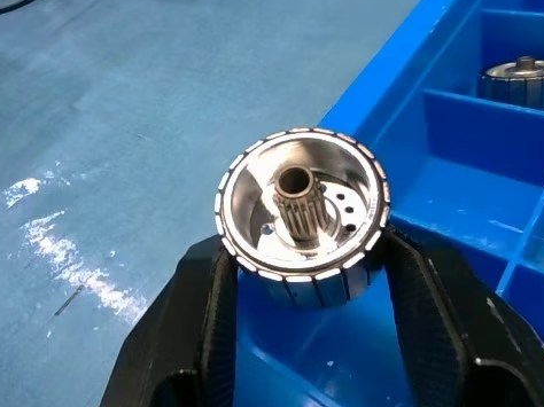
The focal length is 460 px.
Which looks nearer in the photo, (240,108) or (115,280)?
(115,280)

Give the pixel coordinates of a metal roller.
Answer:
[301, 213]

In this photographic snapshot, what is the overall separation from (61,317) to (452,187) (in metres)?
0.184

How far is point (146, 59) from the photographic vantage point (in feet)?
1.139

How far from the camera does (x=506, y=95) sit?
0.580ft

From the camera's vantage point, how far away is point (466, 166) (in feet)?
0.617

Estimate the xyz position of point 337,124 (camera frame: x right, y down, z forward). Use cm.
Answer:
(2.1, -2.5, 14.2)

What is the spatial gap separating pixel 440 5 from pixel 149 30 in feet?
0.897

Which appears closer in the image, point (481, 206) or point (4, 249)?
point (481, 206)

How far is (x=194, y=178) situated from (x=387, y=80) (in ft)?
0.433

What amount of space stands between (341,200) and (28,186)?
0.247m

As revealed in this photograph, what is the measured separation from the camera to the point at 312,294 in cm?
9.3

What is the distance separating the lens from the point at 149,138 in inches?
11.18

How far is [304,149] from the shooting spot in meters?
0.108

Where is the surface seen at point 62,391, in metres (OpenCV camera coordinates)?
(-0.087, 0.078, 0.190)

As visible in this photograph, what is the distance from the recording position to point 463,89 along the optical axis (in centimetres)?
19.4

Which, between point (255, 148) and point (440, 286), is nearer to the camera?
point (440, 286)

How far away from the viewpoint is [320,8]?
13.11 inches
